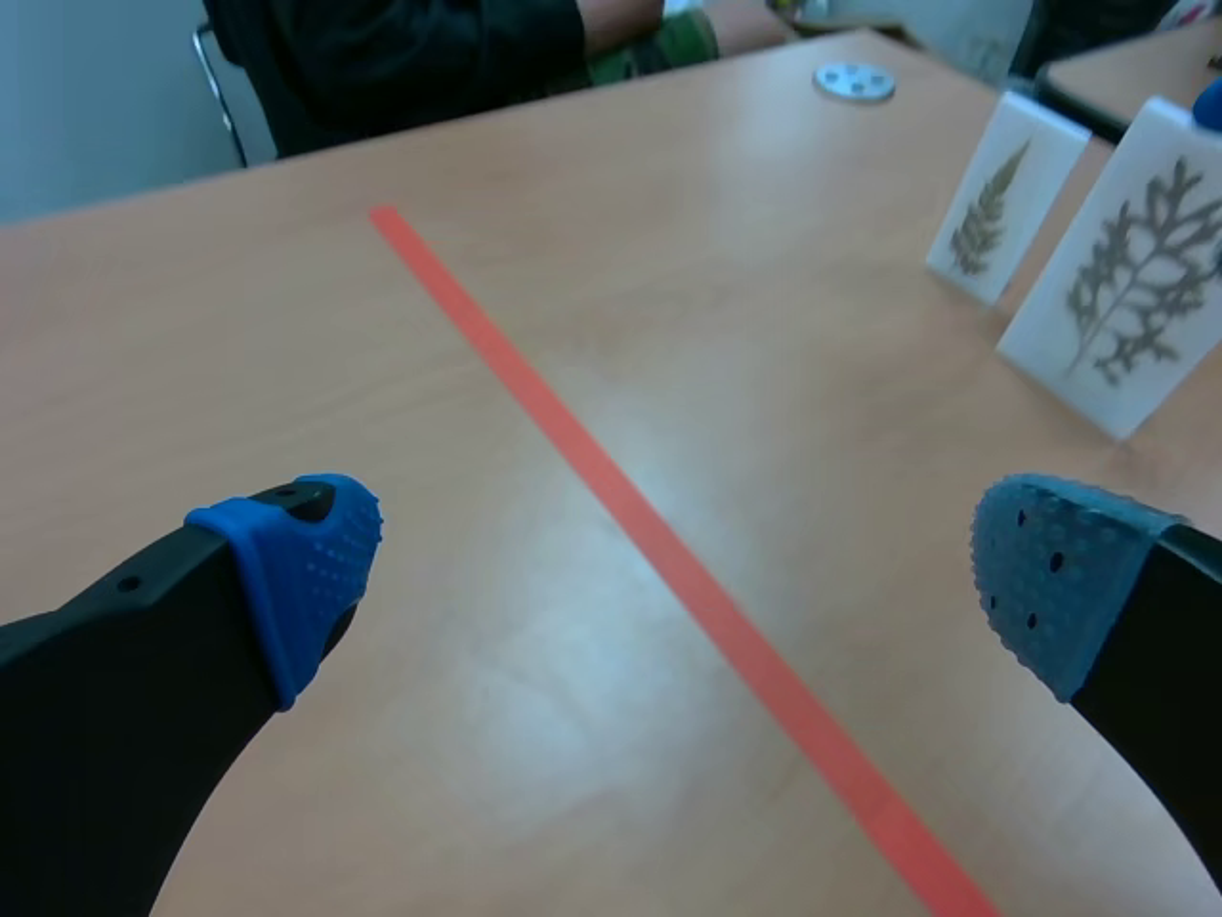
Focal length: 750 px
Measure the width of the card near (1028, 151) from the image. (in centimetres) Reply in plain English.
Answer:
Close to 5.2cm.
